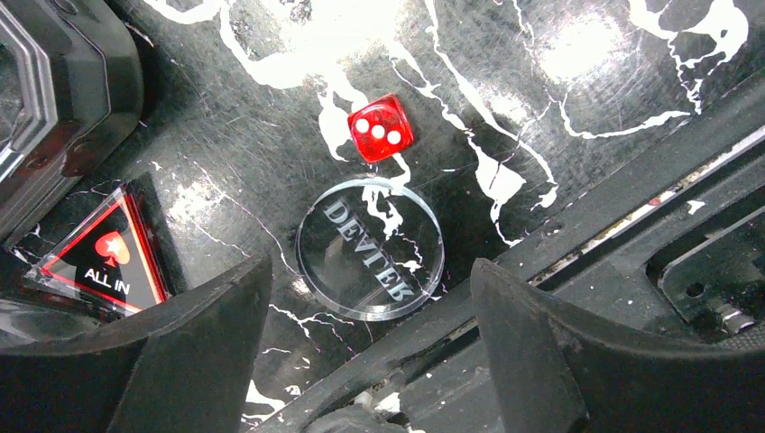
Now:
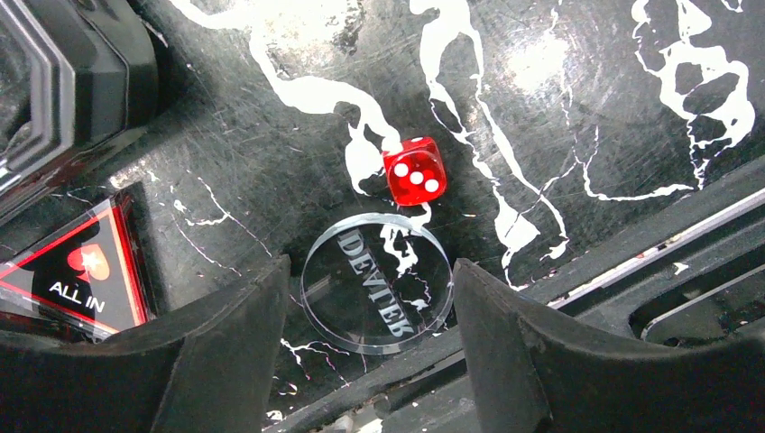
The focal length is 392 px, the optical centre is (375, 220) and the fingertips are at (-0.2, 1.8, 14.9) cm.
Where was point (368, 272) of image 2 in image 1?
[357, 237]
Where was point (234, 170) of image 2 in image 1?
[223, 152]
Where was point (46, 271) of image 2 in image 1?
[80, 260]
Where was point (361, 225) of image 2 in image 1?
[342, 190]
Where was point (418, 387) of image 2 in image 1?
[432, 358]
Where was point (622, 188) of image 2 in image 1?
[607, 124]
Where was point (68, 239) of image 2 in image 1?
[93, 229]
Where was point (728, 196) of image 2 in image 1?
[746, 123]
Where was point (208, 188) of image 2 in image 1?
[204, 170]
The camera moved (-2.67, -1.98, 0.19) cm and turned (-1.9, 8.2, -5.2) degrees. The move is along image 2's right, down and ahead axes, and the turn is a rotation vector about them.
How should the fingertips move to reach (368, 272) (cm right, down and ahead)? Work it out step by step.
In image 1: (357, 237)
Lens distortion: small
Without the rotation = (357, 237) rotated by (1.9, -8.2, 5.2) degrees = (299, 220)
Shift in x = 299 - 368 = -69 px
Pixels from centre = 299 - 375 = -76 px
Depth = (focal length * move right - pixels from centre * move ahead) / shift = (392 * (-2.67) - (-76) * 0.19) / (-69) = (-1046.64 - (-14.44)) / (-69) = -1032.2 / (-69) = 15.0 cm
Right of the camera = (x - centre x) * depth / focal length = (368 - 375) * 15.0 / 392 = -0.3 cm
Down from the camera = (y - centre y) * depth / focal length = (272 - 220) * 15.0 / 392 = 2.0 cm
From the fingertips = (right, down, depth) - fingertips = (-0.3, 2.0, 15.0) - (-0.2, 1.8, 14.9) = (-0.1, 0.2, 0.1) cm
Would closing now pinch that exact spot? yes
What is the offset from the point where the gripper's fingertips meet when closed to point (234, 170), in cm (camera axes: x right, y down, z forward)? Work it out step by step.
In image 1: (223, 152)
Lens distortion: small
Without the rotation = (223, 152) rotated by (1.9, -8.2, 5.2) degrees = (161, 116)
Shift in x = 161 - 234 = -73 px
Pixels from centre = 161 - 375 = -214 px
Depth = (focal length * move right - pixels from centre * move ahead) / shift = (392 * (-2.67) - (-214) * 0.19) / (-73) = (-1046.64 - (-40.66)) / (-73) = -1005.98 / (-73) = 13.8 cm
Right of the camera = (x - centre x) * depth / focal length = (234 - 375) * 13.8 / 392 = -5.0 cm
Down from the camera = (y - centre y) * depth / focal length = (170 - 220) * 13.8 / 392 = -1.8 cm
From the fingertips = (right, down, depth) - fingertips = (-5.0, -1.8, 13.8) - (-0.2, 1.8, 14.9) = (-4.8, -3.6, -1.1) cm
Would closing now pinch that exact spot? no
